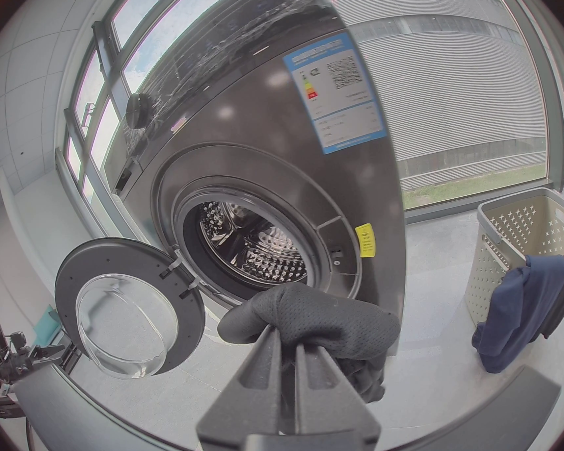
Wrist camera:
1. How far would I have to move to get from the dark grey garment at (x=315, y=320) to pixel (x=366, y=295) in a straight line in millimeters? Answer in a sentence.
The segment joining the dark grey garment at (x=315, y=320) and pixel (x=366, y=295) has a length of 246 millimetres.
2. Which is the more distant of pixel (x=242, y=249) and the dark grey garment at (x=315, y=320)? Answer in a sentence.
Of pixel (x=242, y=249) and the dark grey garment at (x=315, y=320), the camera is farther from pixel (x=242, y=249).
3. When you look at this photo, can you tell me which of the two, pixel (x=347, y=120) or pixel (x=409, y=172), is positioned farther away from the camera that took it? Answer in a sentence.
Comparing pixel (x=347, y=120) with pixel (x=409, y=172), the object at greater depth is pixel (x=409, y=172).
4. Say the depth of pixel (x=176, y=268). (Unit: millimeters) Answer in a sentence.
In this image, the depth of pixel (x=176, y=268) is roughly 392 millimetres.
